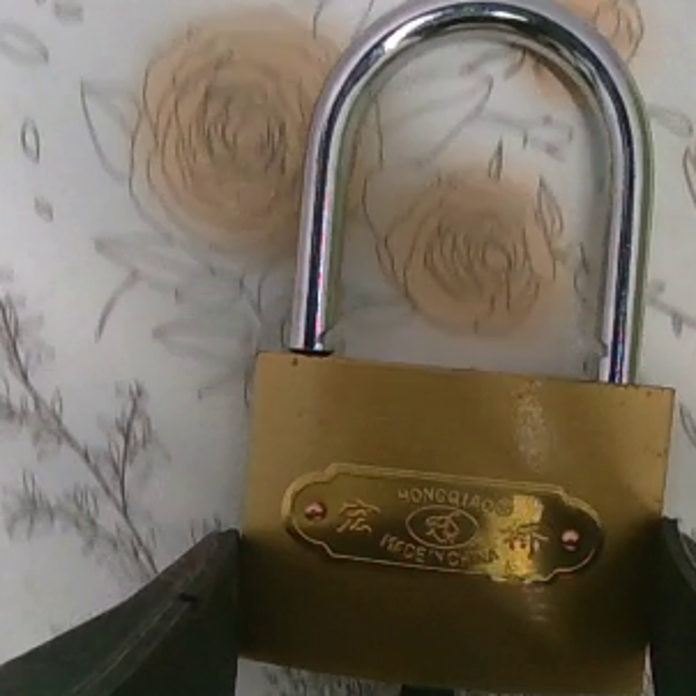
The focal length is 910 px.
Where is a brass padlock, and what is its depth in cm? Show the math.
Position in the image: (448, 528)
Edge pixels: (292, 321), (636, 355)
Span in the image = √((636 - 292)² + (355 - 321)²) = 346 px
Actual span ≈ 5.6 cm
Depth = focal length · actual span / span in the image = 910 · 5.6 / 346 = 14.7 cm
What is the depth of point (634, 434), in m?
0.140
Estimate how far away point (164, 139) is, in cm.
14.8
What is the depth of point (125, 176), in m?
0.148
